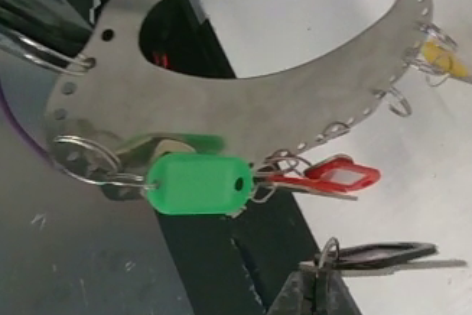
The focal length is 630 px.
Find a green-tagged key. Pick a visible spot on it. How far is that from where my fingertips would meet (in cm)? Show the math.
Where the fingertips would meet: pixel (316, 283), depth ≈ 14.9 cm
Green-tagged key: pixel (199, 182), depth ≈ 21.6 cm
Ahead = object depth − fingertip depth = 21.6 − 14.9 = 6.7 cm
Right of the fingertips ≈ -4.1 cm
Down from the fingertips ≈ -2.7 cm
Straight-line distance = √(ahead² + right² + down²) = √(6.7² + (-4.1)² + (-2.7)²) = 8.3 cm
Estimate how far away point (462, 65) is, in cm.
34.9
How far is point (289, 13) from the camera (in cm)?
42.0
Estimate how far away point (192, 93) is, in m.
0.205
